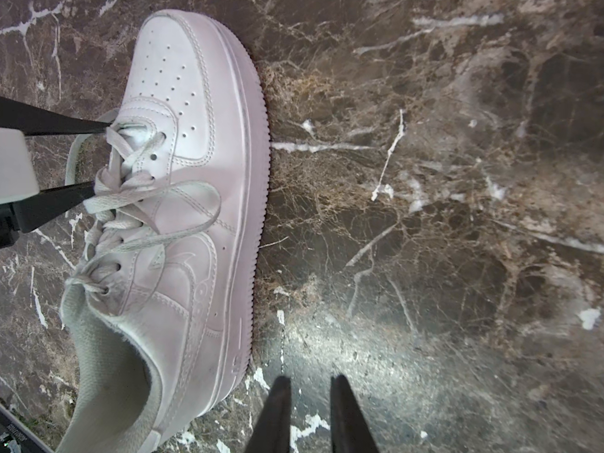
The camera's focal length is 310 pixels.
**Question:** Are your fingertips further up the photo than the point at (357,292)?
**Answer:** No

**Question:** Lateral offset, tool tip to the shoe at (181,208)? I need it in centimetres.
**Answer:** Left: 7.7 centimetres

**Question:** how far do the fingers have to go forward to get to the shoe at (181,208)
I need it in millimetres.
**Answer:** 112 millimetres

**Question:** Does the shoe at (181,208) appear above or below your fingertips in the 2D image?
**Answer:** Above

